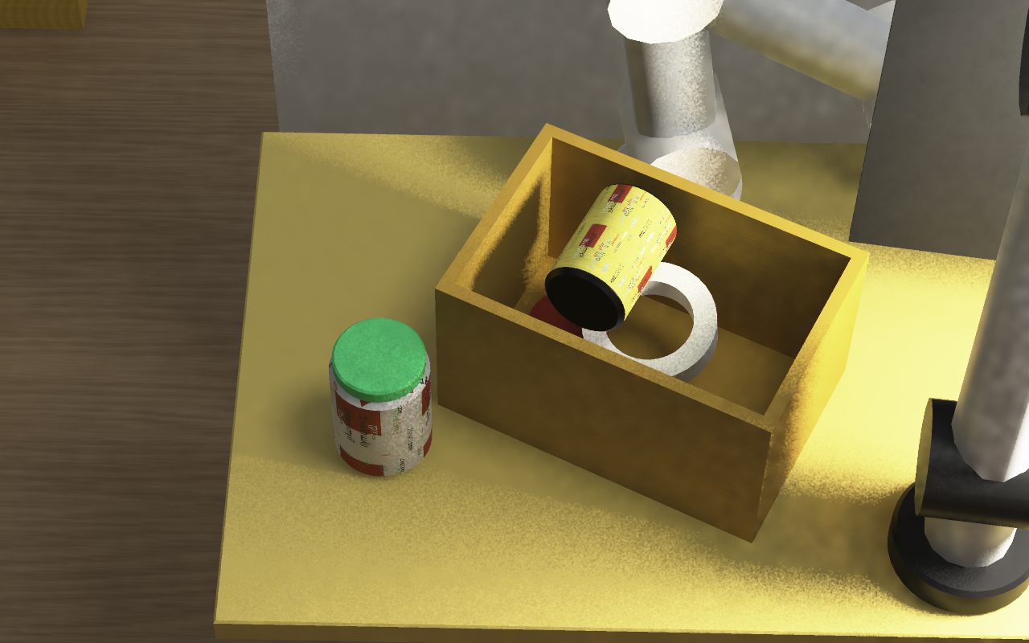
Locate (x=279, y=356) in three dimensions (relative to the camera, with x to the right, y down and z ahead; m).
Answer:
(-0.208, 0.031, 2.169)

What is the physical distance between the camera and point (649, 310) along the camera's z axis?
219.9 centimetres

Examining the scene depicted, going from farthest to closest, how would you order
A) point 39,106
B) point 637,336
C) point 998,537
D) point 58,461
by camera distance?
point 39,106 > point 58,461 > point 637,336 > point 998,537

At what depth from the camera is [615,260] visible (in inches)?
79.39

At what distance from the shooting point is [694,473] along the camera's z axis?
6.643 ft

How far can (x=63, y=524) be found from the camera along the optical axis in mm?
3034

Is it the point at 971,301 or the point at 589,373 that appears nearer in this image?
the point at 589,373

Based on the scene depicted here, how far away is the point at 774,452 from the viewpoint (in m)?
1.981

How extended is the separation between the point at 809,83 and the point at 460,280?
0.647 m

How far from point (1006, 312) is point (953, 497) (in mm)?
215

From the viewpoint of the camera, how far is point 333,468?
210.1 centimetres

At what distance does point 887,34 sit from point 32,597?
4.470 ft

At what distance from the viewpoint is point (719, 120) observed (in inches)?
85.30

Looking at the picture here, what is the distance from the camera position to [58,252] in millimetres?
3280

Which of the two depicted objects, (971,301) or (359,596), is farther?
(971,301)

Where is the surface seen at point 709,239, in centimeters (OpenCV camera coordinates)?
(16.7, -7.0, 210.1)

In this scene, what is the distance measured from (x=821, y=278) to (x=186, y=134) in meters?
1.531
